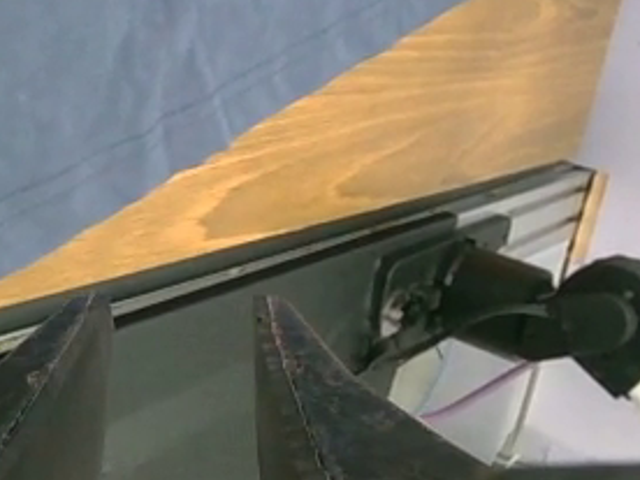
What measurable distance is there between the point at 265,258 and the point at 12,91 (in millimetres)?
177

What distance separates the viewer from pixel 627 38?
0.818 metres

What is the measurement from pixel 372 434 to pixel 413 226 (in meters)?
0.458

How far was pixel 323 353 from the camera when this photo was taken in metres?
0.114

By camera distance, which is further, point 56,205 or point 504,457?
point 504,457

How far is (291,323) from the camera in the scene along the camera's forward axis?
0.412 feet

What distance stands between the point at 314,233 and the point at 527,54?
9.66 inches

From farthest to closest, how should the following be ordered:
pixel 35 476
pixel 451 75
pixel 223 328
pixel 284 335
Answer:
pixel 451 75, pixel 223 328, pixel 284 335, pixel 35 476

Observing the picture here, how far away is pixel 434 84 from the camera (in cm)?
49.7

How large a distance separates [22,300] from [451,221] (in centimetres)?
34.8

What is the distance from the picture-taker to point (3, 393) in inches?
3.79

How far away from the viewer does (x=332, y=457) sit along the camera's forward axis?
81 millimetres

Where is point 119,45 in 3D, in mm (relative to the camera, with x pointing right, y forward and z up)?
(-64, 282, 62)

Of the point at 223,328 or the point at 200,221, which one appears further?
the point at 223,328

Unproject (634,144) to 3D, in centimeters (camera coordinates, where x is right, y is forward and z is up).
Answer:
(27.7, 83.8, 8.5)

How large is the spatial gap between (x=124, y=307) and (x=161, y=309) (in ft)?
0.074

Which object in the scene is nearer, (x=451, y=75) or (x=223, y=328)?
(x=223, y=328)

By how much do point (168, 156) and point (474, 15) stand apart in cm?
25.3

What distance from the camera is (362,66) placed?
42.2 cm

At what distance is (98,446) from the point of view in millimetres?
125

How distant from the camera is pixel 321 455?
8.2cm

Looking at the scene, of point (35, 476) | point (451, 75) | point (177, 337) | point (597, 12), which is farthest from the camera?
point (597, 12)

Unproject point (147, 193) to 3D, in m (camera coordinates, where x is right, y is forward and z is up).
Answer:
(-0.062, 0.322, 0.017)
